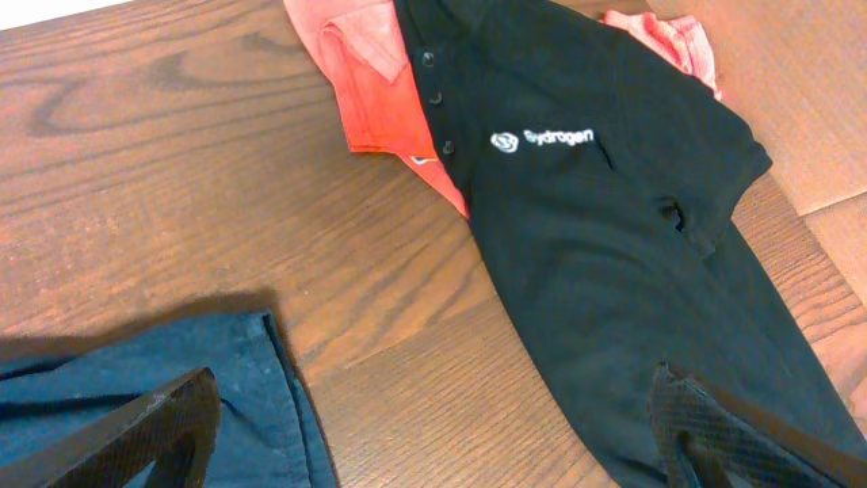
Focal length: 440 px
Query: Which way is the navy cloth seen at (58, 392) from the gripper, left or right? Use a full sentence.
Result: With the gripper as reference, the navy cloth seen at (58, 392) sits to the left.
Query: What's the distance between the gripper's fingertips and the black polo shirt seen at (603, 161)? Use a full sentence.
Result: The distance from the fingertips to the black polo shirt seen at (603, 161) is 31.5 centimetres.
Query: how much further forward from fingertips to the navy cloth seen at (58, 392)
Use a full sentence.
Result: Moving straight along its axis, the tool tip reaches the level of the navy cloth seen at (58, 392) after 12.4 centimetres.
